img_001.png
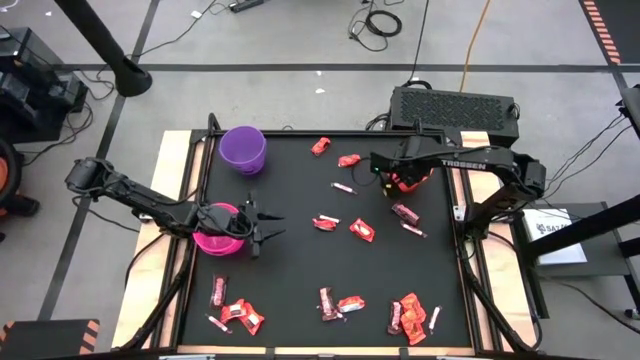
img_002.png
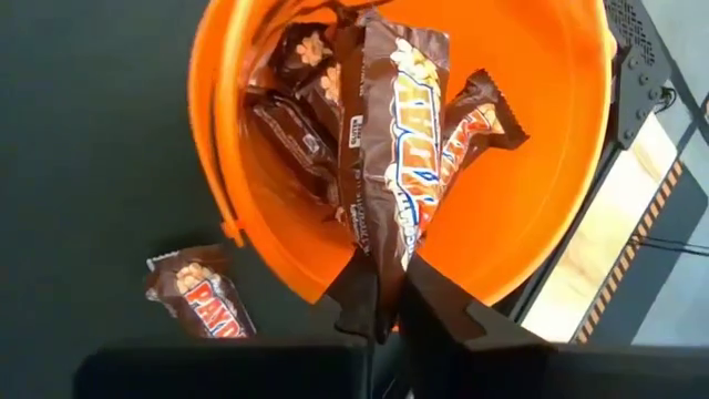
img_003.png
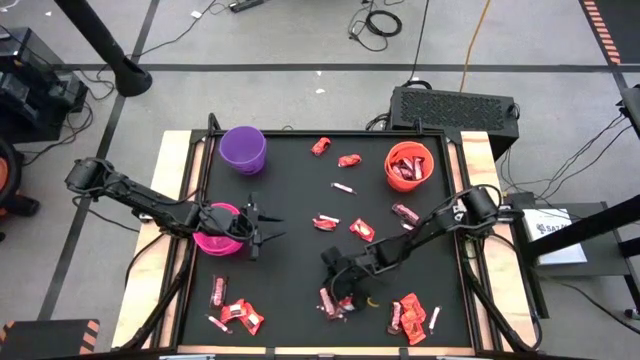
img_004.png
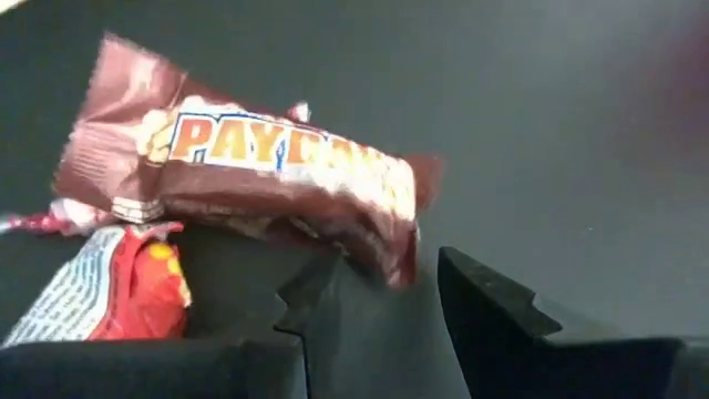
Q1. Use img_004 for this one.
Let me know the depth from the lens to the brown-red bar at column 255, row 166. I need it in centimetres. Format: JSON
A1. {"answer_cm": 8.9}

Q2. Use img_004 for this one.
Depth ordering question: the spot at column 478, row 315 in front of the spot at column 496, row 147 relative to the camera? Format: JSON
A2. {"answer": true}

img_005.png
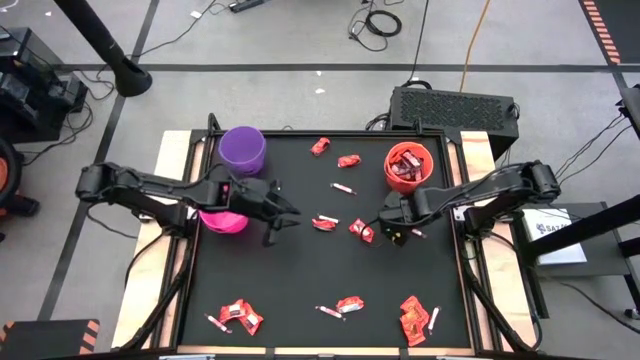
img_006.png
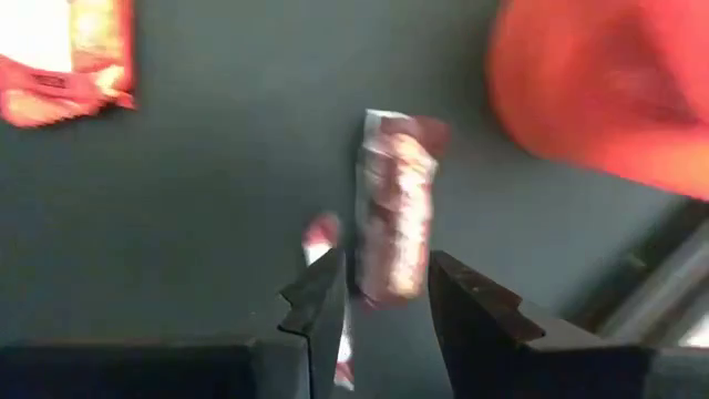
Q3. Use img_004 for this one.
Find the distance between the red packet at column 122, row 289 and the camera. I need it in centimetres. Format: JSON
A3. {"answer_cm": 8.1}

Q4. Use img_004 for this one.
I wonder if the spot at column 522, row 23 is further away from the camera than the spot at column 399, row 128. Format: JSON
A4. {"answer": true}

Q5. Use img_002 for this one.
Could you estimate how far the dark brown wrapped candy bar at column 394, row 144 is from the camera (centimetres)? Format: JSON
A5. {"answer_cm": 9.7}

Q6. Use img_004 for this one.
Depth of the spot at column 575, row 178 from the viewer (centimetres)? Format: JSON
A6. {"answer_cm": 14.3}

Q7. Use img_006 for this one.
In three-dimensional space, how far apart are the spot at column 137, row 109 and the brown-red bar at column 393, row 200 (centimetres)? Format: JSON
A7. {"answer_cm": 11.4}

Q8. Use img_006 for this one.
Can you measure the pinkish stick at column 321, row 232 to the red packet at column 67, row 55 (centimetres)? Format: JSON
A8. {"answer_cm": 11.6}

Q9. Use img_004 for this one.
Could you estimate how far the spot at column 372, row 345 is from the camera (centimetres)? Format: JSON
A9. {"answer_cm": 10.6}

